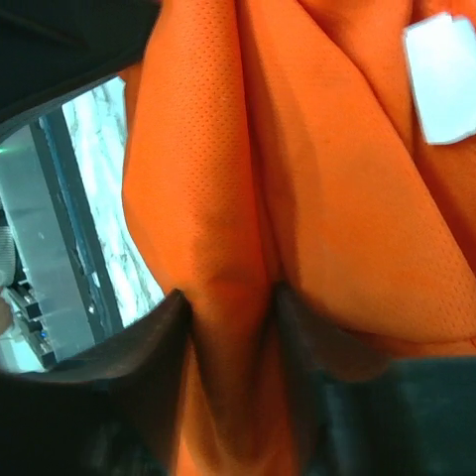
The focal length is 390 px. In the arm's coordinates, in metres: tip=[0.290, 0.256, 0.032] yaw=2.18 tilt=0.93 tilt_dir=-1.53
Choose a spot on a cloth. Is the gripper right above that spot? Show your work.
Cloth: pixel (281, 163)
Spot straight below the gripper: (276, 272)
Gap right in the picture ≈ 0.015 m
Gap up in the picture ≈ 0.050 m
Picture right, in the arm's axes = (cos(yaw), sin(yaw)) = (cos(2.18), sin(2.18)) = (-0.572, 0.820)
Picture up, in the arm's axes = (-sin(yaw), cos(yaw)) = (-0.820, -0.572)
Move = gap right * picture right + gap up * picture up = 0.015 * (-0.572, 0.820) + 0.050 * (-0.820, -0.572) = (-0.050, -0.016) m
Goal = tip + move = (0.290, 0.256) + (-0.050, -0.016) = (0.240, 0.240) m
Length of the move = sqrt((-0.050)^2 + (-0.016)^2) = 0.052 m
Lined up (within 0.02 m)? 0.052 >= 0.02, so no
